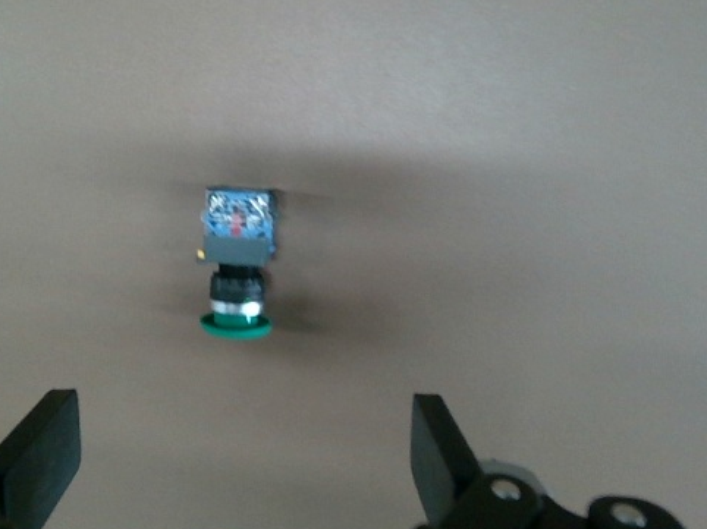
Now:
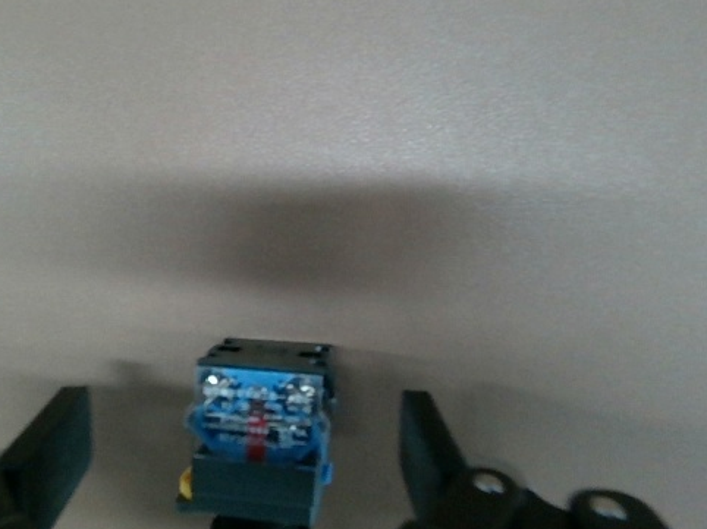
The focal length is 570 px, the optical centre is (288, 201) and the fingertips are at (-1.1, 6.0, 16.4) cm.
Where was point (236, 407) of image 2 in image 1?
[226, 210]
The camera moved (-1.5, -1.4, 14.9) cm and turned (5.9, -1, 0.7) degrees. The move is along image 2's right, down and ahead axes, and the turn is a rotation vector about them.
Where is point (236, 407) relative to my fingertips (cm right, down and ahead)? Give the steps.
Match in image 1: (226, 210)
Lens distortion: small
Without the rotation = (226, 210) rotated by (-5.9, 1, -0.7) degrees = (236, 270)
Disparity in y = 270 - 407 = -137 px
Pixels from centre = 270 - 201 = 69 px
Depth = (focal length * move down - pixels from centre * move ahead) / disparity = (570 * (-1.4) - 69 * 14.9) / (-137) = (-798 - 1028.1) / (-137) = -1826.1 / (-137) = 13.3 cm
Right of the camera = (x - centre x) * depth / focal length = (236 - 288) * 13.3 / 570 = -1.2 cm
Down from the camera = (y - centre y) * depth / focal length = (407 - 201) * 13.3 / 570 = 4.8 cm
Offset = (right, down, depth) - fingertips = (-1.2, 4.8, 13.3) - (-1.1, 6.0, 16.4) = (-0.1, -1.2, -3.1) cm
Between the fingers? maybe
